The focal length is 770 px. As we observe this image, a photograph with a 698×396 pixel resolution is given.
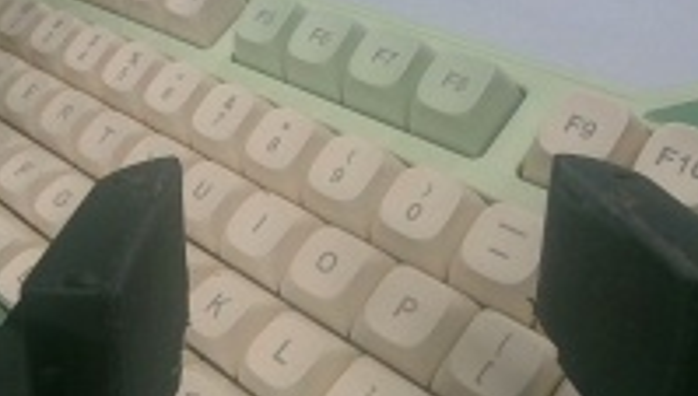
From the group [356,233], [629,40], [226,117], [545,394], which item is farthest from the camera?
[629,40]

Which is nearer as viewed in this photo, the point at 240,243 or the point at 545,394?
the point at 545,394

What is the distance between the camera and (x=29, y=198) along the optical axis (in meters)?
0.186

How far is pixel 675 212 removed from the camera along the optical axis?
0.086m

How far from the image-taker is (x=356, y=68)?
170 mm

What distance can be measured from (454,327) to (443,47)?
0.068 meters

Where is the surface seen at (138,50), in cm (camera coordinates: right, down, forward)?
(-5.6, -3.9, 20.0)

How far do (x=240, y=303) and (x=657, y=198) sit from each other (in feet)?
0.279

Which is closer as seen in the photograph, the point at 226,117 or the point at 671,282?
the point at 671,282

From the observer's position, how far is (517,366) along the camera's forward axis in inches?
4.96

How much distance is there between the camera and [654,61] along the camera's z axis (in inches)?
7.90

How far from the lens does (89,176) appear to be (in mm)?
191

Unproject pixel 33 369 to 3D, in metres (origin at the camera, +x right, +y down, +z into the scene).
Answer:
(-0.030, 0.016, 0.070)

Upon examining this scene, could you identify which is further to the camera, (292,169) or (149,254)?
(292,169)

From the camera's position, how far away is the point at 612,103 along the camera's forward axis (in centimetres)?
14.4

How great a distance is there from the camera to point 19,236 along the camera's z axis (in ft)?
0.584

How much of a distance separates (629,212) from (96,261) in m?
0.057

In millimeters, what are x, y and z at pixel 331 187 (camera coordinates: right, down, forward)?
(-4, -2, 156)

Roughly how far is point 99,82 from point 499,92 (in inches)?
4.26

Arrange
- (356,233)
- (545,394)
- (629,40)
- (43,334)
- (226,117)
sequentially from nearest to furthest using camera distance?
(43,334) → (545,394) → (356,233) → (226,117) → (629,40)

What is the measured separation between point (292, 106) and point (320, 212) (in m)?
0.033

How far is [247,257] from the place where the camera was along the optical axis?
0.510 feet

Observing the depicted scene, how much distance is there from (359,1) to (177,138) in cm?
8.9
